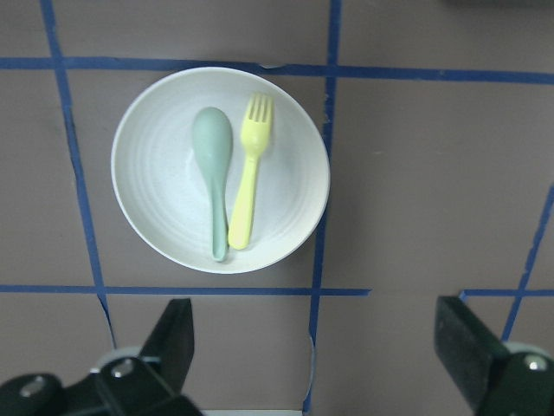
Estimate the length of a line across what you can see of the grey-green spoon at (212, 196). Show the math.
Physical size ≈ 14.4 cm
Endpoints: (212, 107), (212, 255)
Apparent size = 255 - 107 = 148 px
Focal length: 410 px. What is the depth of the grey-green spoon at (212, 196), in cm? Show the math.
Depth = focal length × physical size / apparent size = 410 × 14.4 / 148 = 39.9 cm
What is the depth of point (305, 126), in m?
0.36
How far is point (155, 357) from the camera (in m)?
0.11
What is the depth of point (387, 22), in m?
0.35
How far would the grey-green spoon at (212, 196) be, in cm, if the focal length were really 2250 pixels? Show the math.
Depth = focal length × physical size / apparent size = 2250 × 14.4 / 148 = 218.9 cm
